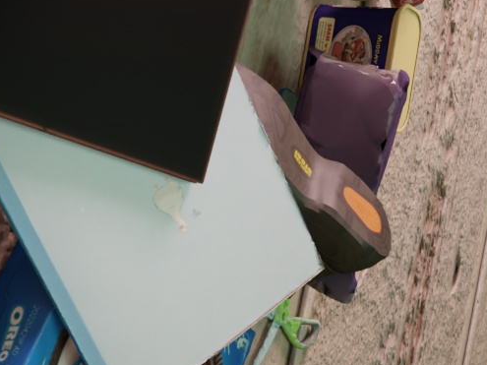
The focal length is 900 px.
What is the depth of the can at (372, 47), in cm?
84.4
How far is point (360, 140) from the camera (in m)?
0.74
